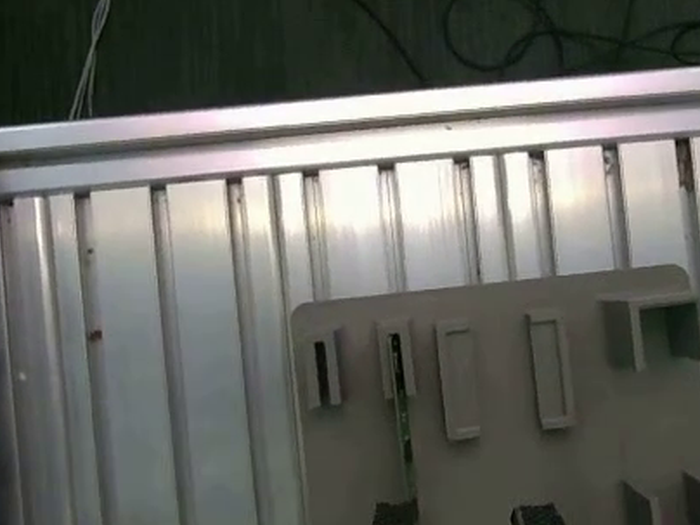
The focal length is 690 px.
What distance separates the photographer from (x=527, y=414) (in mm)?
343

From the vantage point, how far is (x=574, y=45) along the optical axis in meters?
1.184

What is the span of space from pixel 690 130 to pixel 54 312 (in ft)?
1.149

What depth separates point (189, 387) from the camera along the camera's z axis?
366 mm

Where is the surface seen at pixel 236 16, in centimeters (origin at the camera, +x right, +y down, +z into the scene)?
(-19.5, -42.9, 122.8)

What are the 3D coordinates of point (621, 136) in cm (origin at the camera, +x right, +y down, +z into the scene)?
(14.5, -6.8, 35.5)

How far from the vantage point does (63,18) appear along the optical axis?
4.106 feet

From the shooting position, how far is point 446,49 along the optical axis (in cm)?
119.9

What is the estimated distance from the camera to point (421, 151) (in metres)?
0.362

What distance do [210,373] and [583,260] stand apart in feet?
0.668

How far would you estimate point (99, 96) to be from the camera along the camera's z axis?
123.5 centimetres

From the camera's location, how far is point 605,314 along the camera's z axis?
340 millimetres

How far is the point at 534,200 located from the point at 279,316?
0.147 meters

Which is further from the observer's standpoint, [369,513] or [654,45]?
[654,45]

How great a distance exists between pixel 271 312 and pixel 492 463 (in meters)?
0.138

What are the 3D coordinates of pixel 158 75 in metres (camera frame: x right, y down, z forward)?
(-0.328, -0.324, 1.230)

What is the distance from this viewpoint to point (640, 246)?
0.351 meters

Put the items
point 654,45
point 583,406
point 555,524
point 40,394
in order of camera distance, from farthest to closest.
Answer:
point 654,45 → point 40,394 → point 583,406 → point 555,524

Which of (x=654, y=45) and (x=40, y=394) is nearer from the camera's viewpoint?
(x=40, y=394)

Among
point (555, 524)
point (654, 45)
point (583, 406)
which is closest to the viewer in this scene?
point (555, 524)

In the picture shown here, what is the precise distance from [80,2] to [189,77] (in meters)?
0.235

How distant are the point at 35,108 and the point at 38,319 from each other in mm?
993
